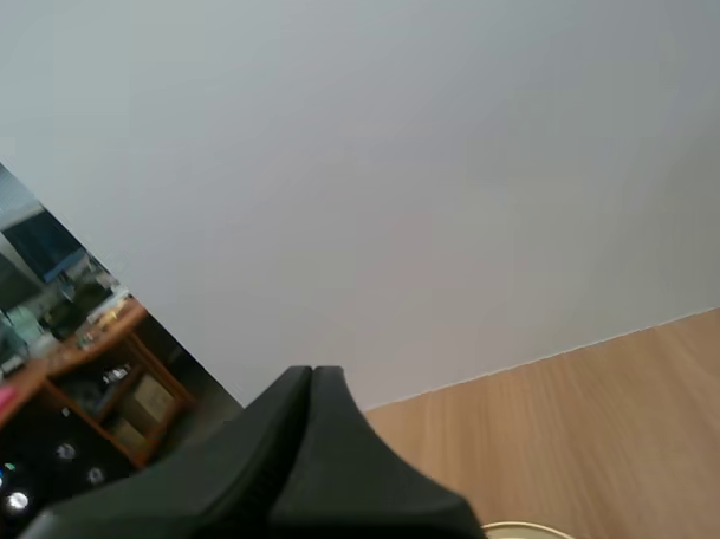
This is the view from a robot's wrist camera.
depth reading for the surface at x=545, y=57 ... 14.3 in
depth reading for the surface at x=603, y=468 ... 15.7 in
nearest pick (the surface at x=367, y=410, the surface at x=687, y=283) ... the surface at x=687, y=283
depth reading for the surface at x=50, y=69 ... 16.0 in
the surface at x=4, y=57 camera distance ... 15.9 in
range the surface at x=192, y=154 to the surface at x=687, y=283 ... 20.2 in
